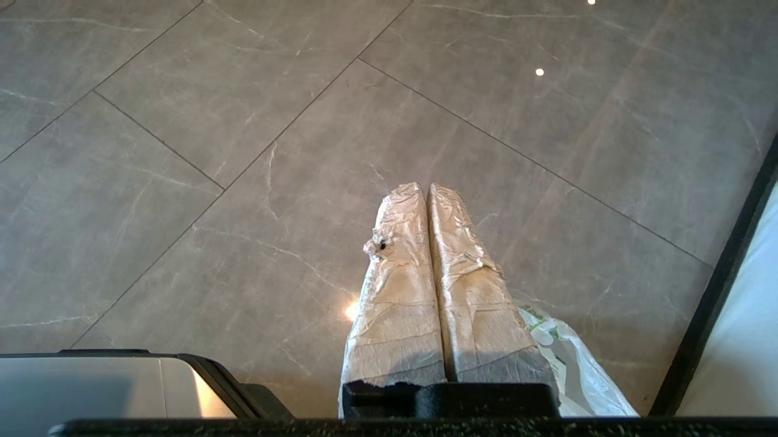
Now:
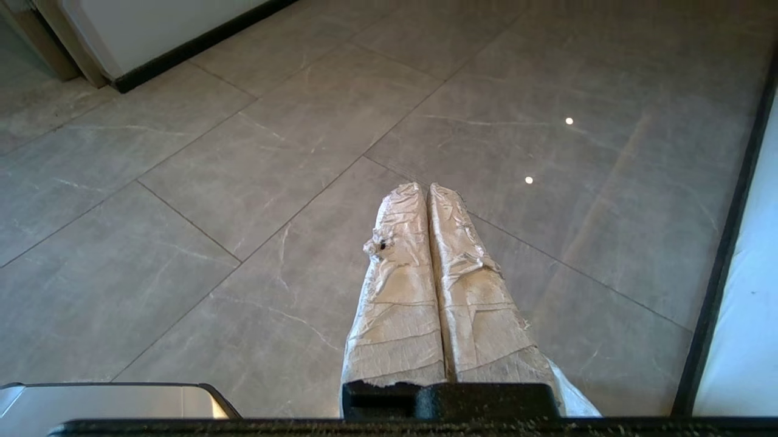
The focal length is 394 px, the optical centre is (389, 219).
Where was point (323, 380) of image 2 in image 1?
[319, 318]
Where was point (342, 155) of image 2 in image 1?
[333, 58]
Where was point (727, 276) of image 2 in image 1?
[762, 206]
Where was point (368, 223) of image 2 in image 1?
[364, 144]
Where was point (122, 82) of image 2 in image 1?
out of view
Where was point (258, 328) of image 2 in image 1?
[247, 263]
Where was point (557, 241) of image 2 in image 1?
[577, 165]
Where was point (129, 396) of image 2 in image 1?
[101, 368]
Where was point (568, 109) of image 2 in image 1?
out of view
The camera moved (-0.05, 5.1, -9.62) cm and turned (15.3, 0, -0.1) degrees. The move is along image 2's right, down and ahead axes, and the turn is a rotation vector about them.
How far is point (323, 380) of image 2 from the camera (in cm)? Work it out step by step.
In image 1: (319, 318)
Lens distortion: small
With the camera's turn undone = (319, 318) rotated by (-15.3, 0, 0.1) degrees = (311, 441)
Disparity in y = 441 − 380 = 61 px
Pixels from centre = 441 − 219 = 222 px
Depth = (focal length × move down − pixels from centre × move ahead) / disparity = (394 × 5.1 − 222 × (-9.62)) / 61 = (2009.4 − (-2135.64)) / 61 = 4145.04 / 61 = 68.0 cm
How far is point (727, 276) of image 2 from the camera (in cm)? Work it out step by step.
In image 1: (762, 206)
Lens distortion: small
With the camera's turn undone = (762, 206) rotated by (-15.3, 0, 0.1) degrees = (772, 314)
Disparity in x = 772 − 727 = 45 px
Pixels from centre = 772 − 389 = 383 px
Depth = (focal length × move right − pixels from centre × move ahead) / disparity = (394 × (-0.05) − 383 × (-9.62)) / 45 = (-19.7 − (-3684.46)) / 45 = 3664.76 / 45 = 81.4 cm
